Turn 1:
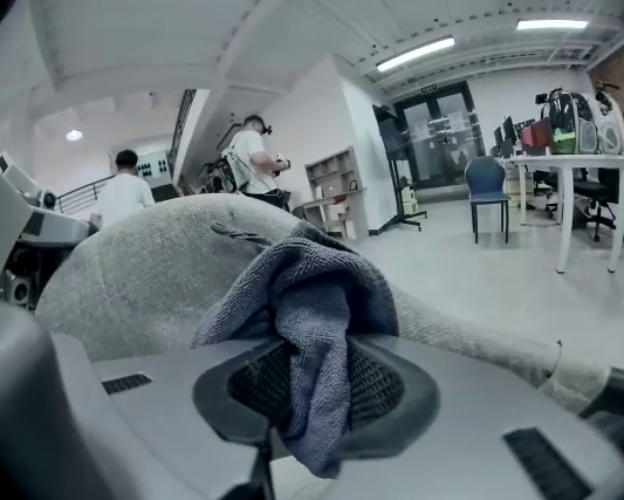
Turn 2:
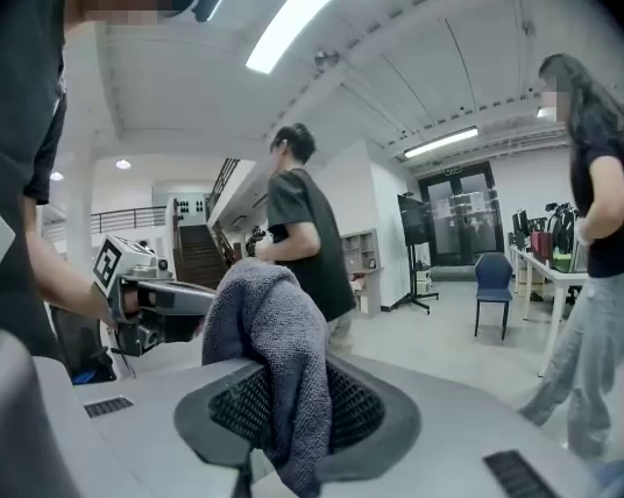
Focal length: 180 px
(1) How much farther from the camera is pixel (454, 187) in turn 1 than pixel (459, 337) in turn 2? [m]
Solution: 2.04 m
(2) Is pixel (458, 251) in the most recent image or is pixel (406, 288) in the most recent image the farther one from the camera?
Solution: pixel (458, 251) in the most recent image
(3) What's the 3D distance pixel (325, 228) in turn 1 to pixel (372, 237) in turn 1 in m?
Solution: ~0.90 m
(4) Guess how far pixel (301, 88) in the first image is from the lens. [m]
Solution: ~2.38 m
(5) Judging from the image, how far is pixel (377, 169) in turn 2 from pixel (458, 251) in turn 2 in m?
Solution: ~3.21 m
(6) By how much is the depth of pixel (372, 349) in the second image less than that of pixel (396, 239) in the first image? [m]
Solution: 0.52 m
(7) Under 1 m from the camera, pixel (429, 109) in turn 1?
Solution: no
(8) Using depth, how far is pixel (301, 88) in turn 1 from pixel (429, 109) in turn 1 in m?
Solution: ~3.32 m
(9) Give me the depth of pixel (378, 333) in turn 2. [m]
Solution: ~2.05 m
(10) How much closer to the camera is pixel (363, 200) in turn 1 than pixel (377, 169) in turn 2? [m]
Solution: 0.39 m
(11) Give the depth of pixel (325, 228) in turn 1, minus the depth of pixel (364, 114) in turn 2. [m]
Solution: 0.90 m
